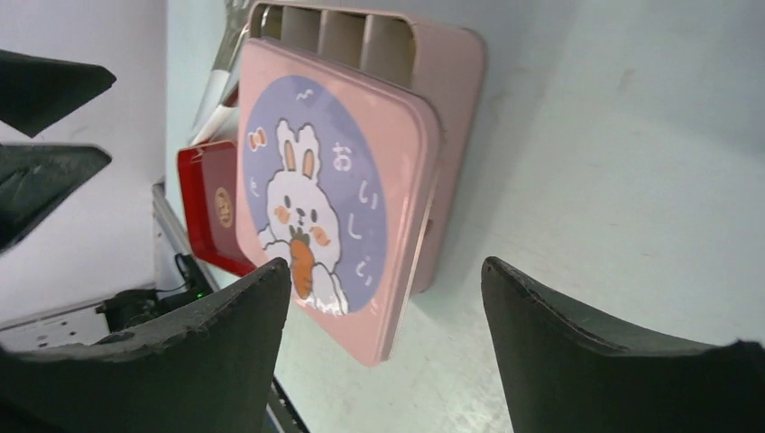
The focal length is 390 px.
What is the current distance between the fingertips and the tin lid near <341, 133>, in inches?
3.7

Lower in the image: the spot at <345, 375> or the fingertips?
the spot at <345, 375>

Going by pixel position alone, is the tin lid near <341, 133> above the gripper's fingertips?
yes

